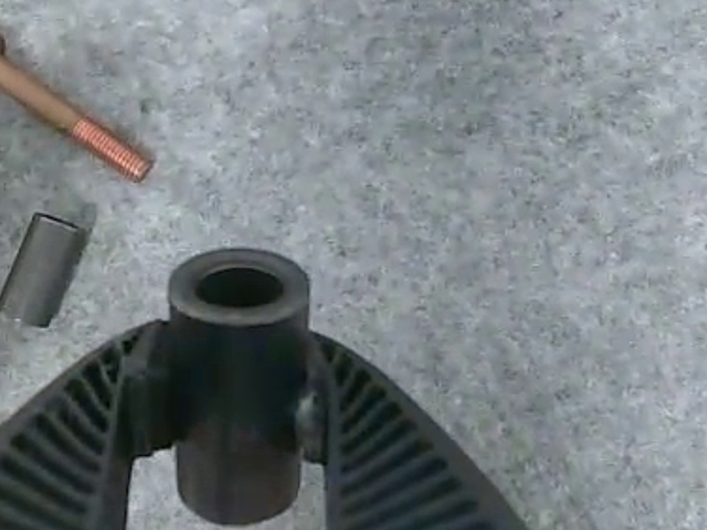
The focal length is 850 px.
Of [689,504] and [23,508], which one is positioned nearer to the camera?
[23,508]

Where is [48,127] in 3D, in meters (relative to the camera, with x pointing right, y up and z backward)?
(-0.104, 0.047, -0.281)

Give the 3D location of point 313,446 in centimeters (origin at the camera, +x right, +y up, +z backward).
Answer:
(-0.6, -2.6, -12.3)

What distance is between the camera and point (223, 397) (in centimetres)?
12.0

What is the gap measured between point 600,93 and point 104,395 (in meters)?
0.214

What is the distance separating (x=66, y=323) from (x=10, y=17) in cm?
10.7

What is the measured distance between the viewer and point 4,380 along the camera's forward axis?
0.912 feet

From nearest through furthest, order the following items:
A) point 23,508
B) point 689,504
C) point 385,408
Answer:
point 23,508 → point 385,408 → point 689,504

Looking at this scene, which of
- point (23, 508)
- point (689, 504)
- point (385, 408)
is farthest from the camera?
point (689, 504)

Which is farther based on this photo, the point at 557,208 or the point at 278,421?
the point at 557,208

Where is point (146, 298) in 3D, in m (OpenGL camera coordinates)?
(-0.069, -0.011, -0.278)

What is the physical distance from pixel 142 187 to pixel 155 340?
0.527ft

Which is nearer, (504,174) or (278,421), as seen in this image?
(278,421)

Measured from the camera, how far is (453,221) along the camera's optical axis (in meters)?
0.279

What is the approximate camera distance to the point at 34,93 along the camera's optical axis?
271mm

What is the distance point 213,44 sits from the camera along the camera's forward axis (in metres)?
0.281

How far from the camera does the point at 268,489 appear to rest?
0.434ft

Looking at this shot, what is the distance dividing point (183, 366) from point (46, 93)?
18.5 cm

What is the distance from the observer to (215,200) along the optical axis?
279mm

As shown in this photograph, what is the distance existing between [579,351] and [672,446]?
0.039 meters

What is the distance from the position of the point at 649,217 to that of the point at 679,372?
0.049 meters

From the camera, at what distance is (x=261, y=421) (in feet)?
0.404

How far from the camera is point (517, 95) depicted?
0.919 ft
